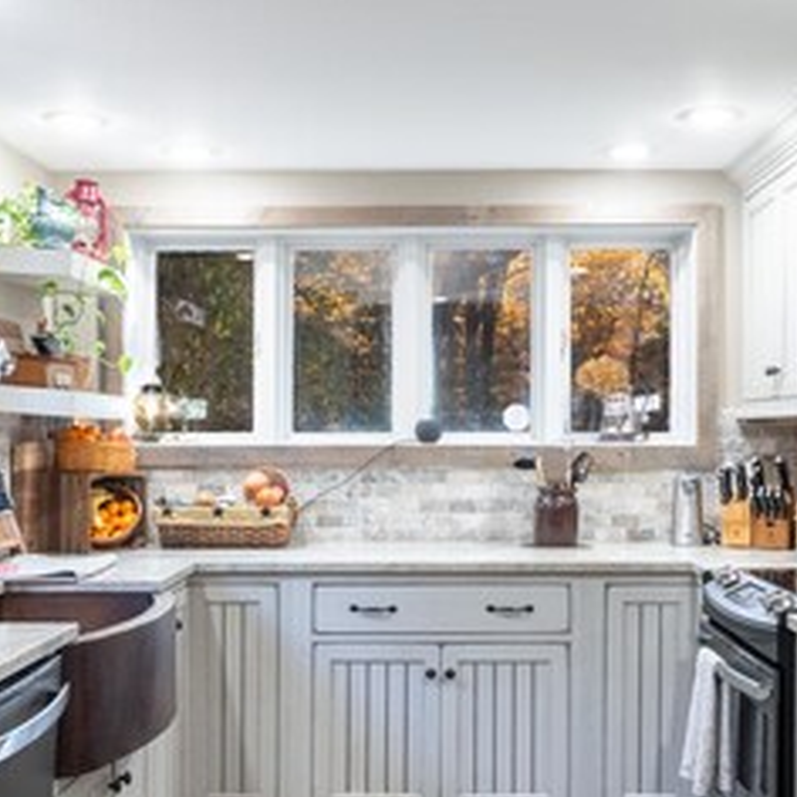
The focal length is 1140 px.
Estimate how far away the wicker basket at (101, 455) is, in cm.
380.5
